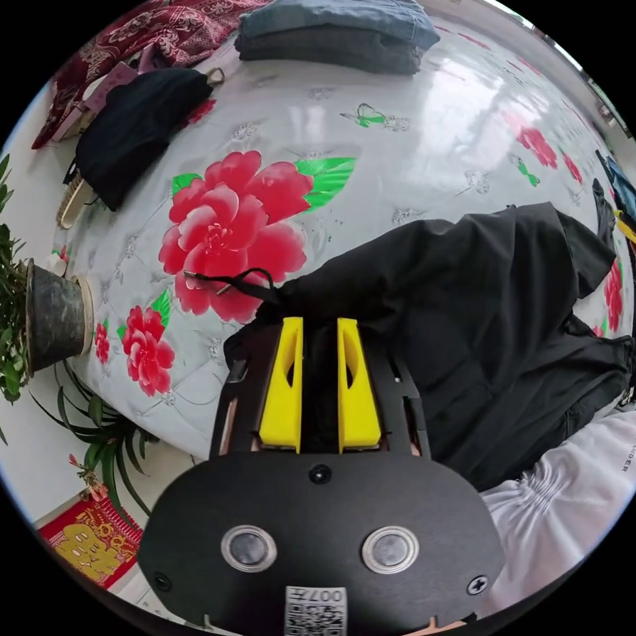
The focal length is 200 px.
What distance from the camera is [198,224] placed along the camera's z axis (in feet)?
0.675

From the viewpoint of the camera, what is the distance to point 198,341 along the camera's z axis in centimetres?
21.6

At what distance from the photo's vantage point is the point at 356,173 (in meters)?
0.179

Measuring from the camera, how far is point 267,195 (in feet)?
0.629

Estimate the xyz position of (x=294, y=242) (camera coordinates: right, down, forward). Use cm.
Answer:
(-2.3, -7.5, 19.1)

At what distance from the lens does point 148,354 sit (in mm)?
230

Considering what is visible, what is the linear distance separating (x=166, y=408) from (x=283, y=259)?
27.2cm

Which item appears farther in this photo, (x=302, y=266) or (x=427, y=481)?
(x=302, y=266)

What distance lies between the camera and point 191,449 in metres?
0.228

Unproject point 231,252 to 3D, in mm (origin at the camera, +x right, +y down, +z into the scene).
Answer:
(-95, -72, 202)

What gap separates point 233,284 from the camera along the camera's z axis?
0.669 feet

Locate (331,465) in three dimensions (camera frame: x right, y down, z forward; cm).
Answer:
(0.4, 4.2, 4.8)

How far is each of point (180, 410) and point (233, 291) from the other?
188mm

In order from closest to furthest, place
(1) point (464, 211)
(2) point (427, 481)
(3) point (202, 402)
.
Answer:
1. (2) point (427, 481)
2. (1) point (464, 211)
3. (3) point (202, 402)

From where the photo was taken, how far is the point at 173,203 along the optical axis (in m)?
0.210

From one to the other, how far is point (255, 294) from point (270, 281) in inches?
0.78

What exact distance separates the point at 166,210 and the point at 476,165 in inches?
16.61

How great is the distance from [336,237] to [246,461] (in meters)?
0.188

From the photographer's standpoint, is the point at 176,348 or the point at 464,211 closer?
the point at 464,211

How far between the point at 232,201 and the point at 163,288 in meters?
0.144

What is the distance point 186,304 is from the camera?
0.216 metres

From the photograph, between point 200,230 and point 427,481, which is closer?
point 427,481

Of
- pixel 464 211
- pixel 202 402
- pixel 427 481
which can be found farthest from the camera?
pixel 202 402
